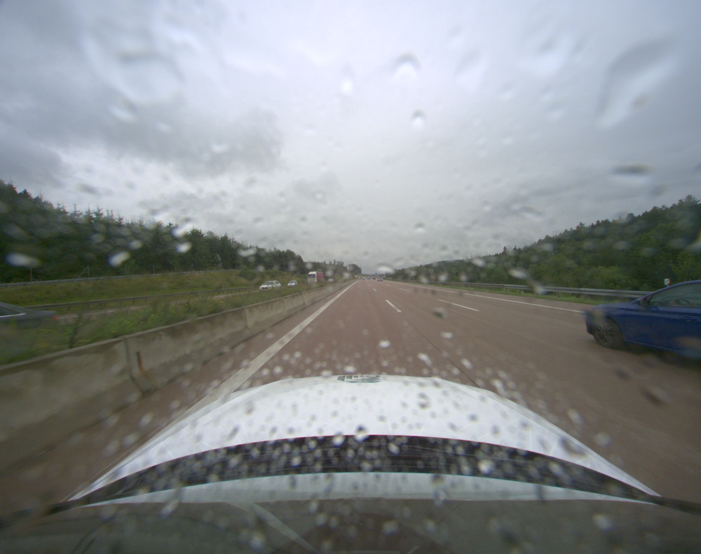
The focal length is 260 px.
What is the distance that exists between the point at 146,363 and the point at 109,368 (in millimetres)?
536

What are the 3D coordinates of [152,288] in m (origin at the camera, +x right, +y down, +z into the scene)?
(-25.89, 1.61, 33.42)

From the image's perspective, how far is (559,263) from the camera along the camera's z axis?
46290mm

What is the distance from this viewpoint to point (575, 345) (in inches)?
222

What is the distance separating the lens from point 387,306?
1362 cm

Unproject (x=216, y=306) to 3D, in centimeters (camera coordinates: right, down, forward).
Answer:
(-307, 68, 581)

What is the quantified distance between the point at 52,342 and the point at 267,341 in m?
3.81

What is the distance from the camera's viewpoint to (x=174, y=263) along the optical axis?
175ft

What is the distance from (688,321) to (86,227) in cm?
5373

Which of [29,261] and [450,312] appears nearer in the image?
[450,312]

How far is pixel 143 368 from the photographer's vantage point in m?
3.61

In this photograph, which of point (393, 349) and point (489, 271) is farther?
point (489, 271)

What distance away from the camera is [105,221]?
131ft

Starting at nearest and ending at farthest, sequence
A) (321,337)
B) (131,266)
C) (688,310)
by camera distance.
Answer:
(688,310) → (321,337) → (131,266)

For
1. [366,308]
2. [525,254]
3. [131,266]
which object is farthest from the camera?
[525,254]

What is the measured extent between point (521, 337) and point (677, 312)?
2582mm

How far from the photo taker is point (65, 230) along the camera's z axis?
34.3 m

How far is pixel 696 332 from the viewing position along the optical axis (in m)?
3.98

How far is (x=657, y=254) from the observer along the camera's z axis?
43534 millimetres

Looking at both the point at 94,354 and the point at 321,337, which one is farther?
the point at 321,337

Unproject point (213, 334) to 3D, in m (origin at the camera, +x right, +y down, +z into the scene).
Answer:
(-2.88, 1.17, 5.32)

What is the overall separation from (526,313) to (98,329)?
40.6 feet

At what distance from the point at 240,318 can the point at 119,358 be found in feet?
10.9
